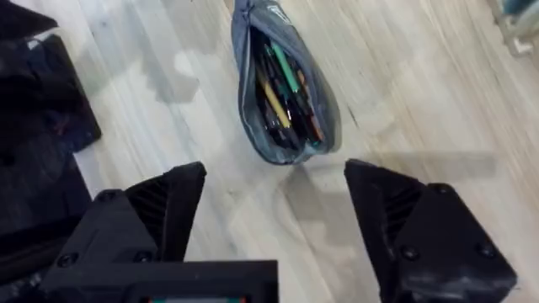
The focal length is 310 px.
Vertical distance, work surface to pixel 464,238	32.9 cm
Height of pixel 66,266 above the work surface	36.3 cm
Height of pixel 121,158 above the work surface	0.0 cm
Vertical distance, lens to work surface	42.9 cm
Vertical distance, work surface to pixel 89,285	36.8 cm
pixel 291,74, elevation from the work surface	4.5 cm
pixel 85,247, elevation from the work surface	35.6 cm
